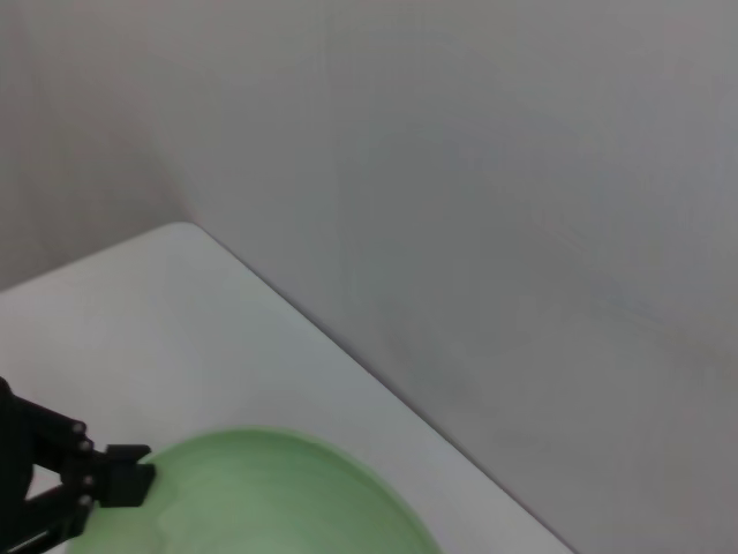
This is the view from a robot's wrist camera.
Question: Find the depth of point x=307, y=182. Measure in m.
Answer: 0.545 meters

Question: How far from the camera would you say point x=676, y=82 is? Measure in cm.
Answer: 28.6 centimeters

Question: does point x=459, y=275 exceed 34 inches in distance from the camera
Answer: nope

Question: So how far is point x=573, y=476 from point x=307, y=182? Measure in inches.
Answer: 11.3 inches

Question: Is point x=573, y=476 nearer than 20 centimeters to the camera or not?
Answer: nope

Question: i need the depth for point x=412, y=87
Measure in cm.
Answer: 40.5 centimeters

